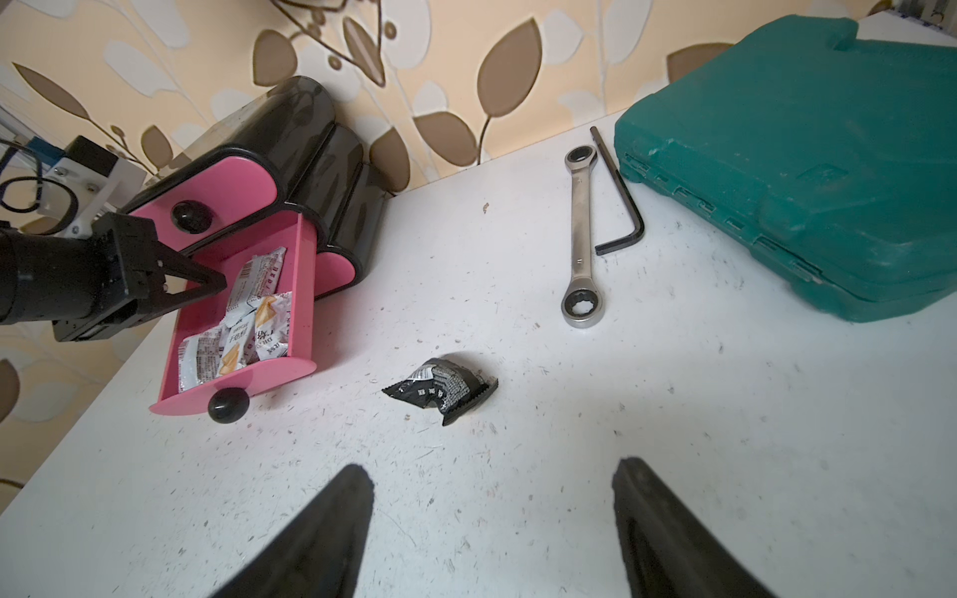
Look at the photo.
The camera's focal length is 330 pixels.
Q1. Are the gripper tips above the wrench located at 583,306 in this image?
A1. No.

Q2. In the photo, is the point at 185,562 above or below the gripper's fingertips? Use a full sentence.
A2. In the photo, the point at 185,562 is below the gripper's fingertips.

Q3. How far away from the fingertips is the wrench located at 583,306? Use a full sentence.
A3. From the end effector fingertips to the wrench located at 583,306 it is 20.4 centimeters.

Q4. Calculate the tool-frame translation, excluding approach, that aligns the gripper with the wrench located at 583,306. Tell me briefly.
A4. It's 7.9 centimeters to the right and 4.5 centimeters down.

